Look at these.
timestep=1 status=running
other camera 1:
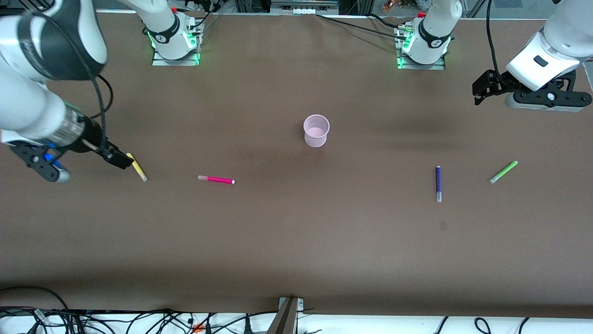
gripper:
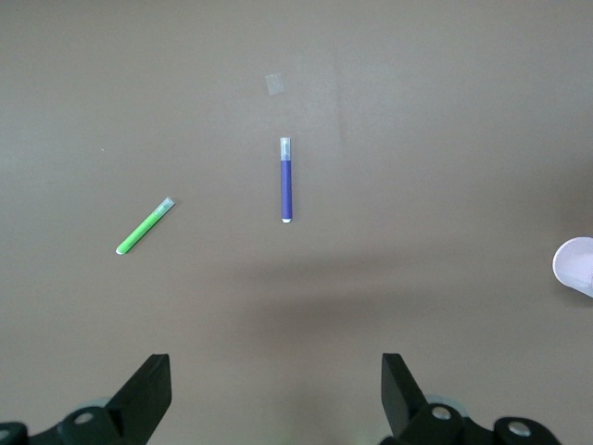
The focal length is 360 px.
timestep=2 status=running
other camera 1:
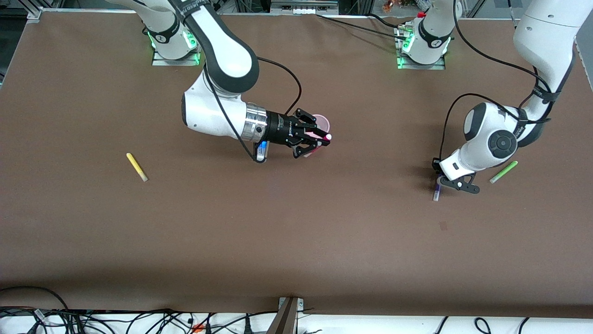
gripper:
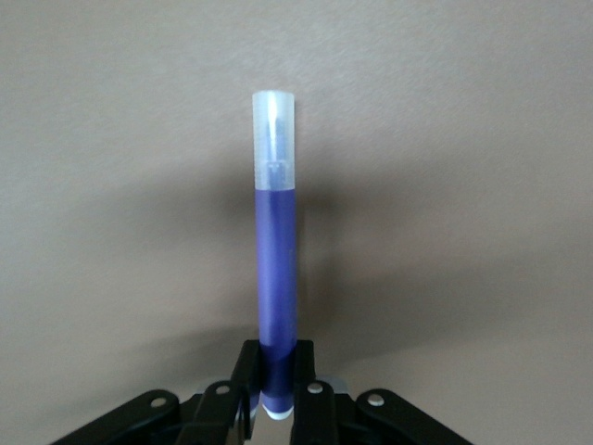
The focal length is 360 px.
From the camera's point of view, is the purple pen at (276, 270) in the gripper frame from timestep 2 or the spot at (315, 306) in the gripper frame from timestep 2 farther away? Farther: the spot at (315, 306) in the gripper frame from timestep 2
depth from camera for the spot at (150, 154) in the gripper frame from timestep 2 The depth is 14.3 cm.
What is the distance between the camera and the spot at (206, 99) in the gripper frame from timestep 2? 13.9 cm.
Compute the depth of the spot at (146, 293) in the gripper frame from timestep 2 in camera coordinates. Roughly 15.7 cm from the viewpoint.
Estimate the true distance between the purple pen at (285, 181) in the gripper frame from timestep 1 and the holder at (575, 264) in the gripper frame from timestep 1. Somewhere around 45.7 cm.
